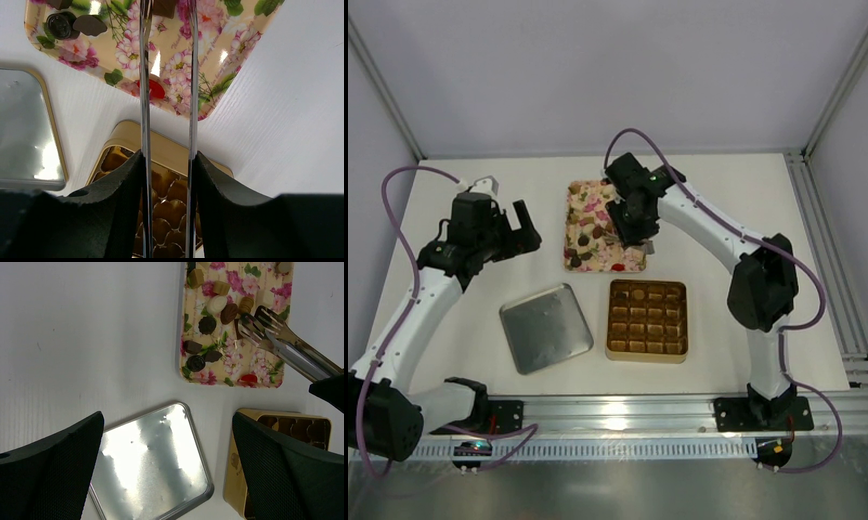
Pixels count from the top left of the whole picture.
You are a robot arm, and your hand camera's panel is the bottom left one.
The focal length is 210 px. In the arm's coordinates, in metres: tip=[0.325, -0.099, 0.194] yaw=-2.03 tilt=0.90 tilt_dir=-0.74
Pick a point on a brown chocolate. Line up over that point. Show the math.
Brown chocolate: pixel (230, 312)
Where the gripper would land: (129, 401)
Offset right in the picture ≈ 0.162 m
Offset up in the picture ≈ 0.145 m
Picture right, in the arm's axes = (cos(yaw), sin(yaw)) = (cos(-2.03), sin(-2.03)) = (-0.443, -0.896)
Picture up, in the arm's axes = (-sin(yaw), cos(yaw)) = (0.896, -0.443)
Move = offset right · picture right + offset up · picture up = 0.162 · (-0.443, -0.896) + 0.145 · (0.896, -0.443) = (0.058, -0.209) m
Target = tip + move = (0.325, -0.099) + (0.058, -0.209) = (0.383, -0.308) m
Length of the move = √(0.058² + (-0.209)²) = 0.217 m
Already lined up (within 0.02 m)? 0.217 ≥ 0.02, so no
